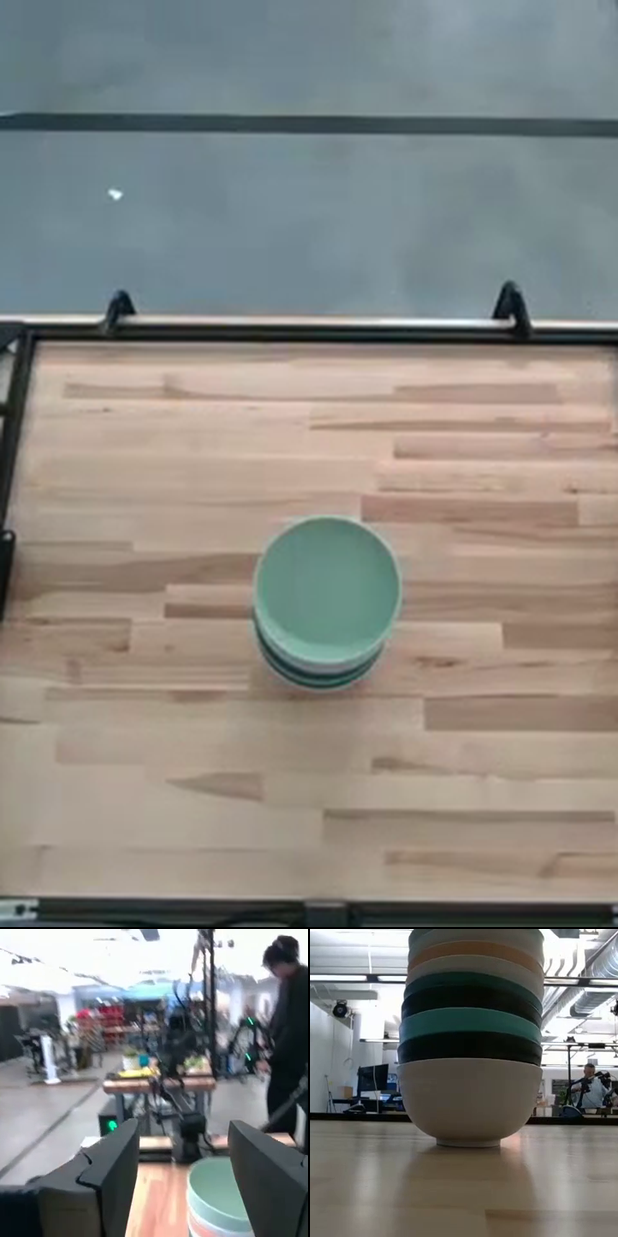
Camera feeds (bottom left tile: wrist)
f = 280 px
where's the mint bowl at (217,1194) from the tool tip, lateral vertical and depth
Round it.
right by 8 centimetres, down by 27 centimetres and forward by 28 centimetres
